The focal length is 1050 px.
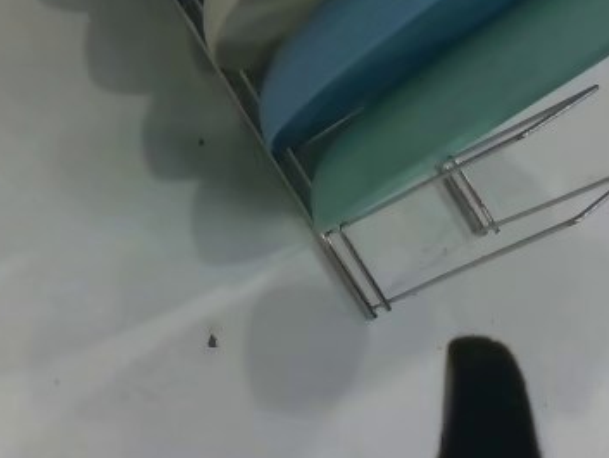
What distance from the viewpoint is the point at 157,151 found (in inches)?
15.70

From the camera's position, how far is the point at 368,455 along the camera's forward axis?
416 millimetres

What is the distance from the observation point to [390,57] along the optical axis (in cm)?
30.9

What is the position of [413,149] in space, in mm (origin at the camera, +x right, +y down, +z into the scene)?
(32, -23, 309)

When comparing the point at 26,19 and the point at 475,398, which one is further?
the point at 26,19

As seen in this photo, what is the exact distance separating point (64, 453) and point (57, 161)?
0.328ft

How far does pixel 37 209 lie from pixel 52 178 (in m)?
0.013

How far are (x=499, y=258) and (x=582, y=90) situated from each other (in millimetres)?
135

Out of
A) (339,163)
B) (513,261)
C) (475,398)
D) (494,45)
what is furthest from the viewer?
(513,261)

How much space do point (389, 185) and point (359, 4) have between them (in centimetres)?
6.0

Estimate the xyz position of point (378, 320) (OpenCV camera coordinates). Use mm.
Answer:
(31, 38, 440)

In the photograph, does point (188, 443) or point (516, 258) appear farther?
point (516, 258)

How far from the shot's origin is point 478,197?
1.596 feet

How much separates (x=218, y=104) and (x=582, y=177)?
0.225 m

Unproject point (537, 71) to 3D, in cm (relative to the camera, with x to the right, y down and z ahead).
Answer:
(6.3, -4.2, 28.2)

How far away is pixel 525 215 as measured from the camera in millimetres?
514

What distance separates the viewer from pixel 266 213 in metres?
0.420

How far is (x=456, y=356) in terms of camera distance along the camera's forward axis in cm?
12.4

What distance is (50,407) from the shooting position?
346mm

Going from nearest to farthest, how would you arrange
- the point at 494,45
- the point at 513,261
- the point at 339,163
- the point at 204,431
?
the point at 494,45
the point at 339,163
the point at 204,431
the point at 513,261

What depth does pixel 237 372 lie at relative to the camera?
1.285ft

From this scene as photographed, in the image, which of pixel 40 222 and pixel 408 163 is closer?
pixel 408 163

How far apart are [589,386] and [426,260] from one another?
0.364ft
